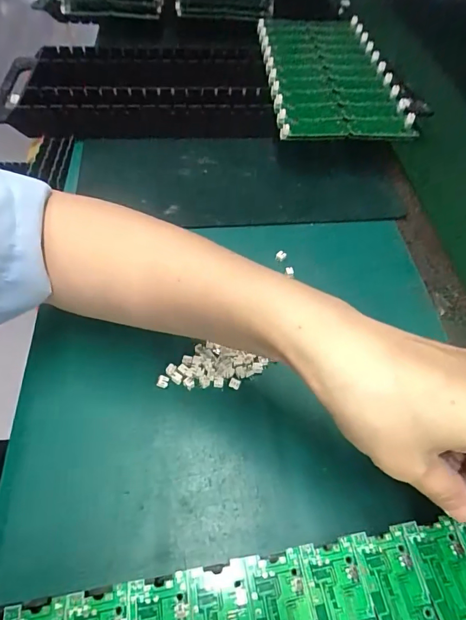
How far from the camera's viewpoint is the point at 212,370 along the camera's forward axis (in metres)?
0.275

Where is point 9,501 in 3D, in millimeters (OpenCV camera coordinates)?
(-124, 106, 227)

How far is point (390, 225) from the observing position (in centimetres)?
37.5

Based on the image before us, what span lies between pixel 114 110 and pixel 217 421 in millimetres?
335

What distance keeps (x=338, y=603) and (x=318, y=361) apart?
4.27 inches

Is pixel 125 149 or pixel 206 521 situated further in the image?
pixel 125 149

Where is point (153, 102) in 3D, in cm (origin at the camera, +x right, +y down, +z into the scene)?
(-8.2, -21.2, 41.9)

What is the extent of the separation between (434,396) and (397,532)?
0.085 m

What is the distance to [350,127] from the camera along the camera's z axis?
39.0 cm

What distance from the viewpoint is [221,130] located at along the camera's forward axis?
1.449 ft

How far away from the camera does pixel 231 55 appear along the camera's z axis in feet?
1.651

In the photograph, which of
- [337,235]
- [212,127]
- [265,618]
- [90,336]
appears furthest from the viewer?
[212,127]

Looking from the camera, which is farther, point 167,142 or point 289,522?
point 167,142

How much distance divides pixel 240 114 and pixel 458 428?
0.383 metres

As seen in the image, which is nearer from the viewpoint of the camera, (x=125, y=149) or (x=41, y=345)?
(x=41, y=345)

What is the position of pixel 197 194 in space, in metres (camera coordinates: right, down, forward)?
(-0.038, -0.123, 0.436)

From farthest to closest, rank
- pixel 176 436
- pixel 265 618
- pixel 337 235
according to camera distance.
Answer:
pixel 337 235 → pixel 176 436 → pixel 265 618

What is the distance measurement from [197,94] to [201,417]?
1.157 feet

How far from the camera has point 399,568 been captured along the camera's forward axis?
187 millimetres

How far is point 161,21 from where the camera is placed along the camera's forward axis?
575mm

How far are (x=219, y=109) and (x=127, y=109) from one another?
95 millimetres

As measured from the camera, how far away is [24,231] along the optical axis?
213 millimetres

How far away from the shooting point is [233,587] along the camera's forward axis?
0.593 ft
